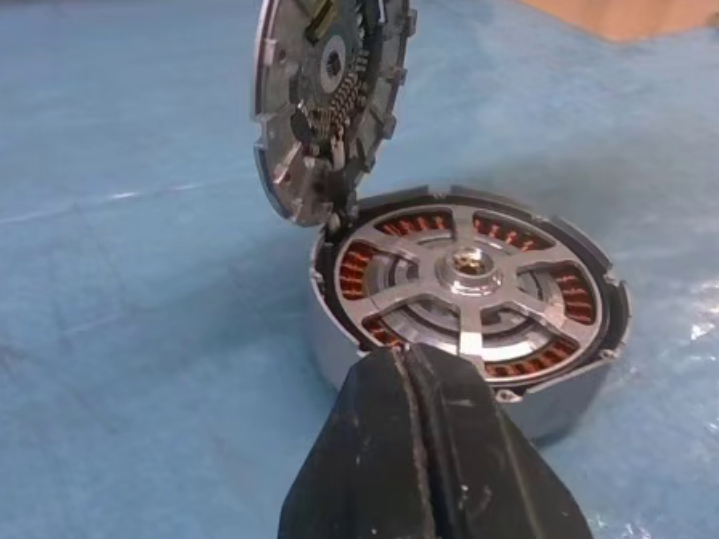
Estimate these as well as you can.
What is the range offset of the lid located at (331,71) behind pixel (265,113)? [m]
=> 0.026
Tell me the distance between the camera and the motor housing located at (559,398). [m]
=> 0.170
Report the depth value at the spoked rotor located at (466,265). [m]
=> 0.194
Compute the depth of pixel (20,312) in camera coordinates. [m]
=> 0.207
Estimate the camera's range to pixel (615,182). [m]
=> 0.311
Give the depth of pixel (281,53) relative to the camera. [m]
=> 0.152
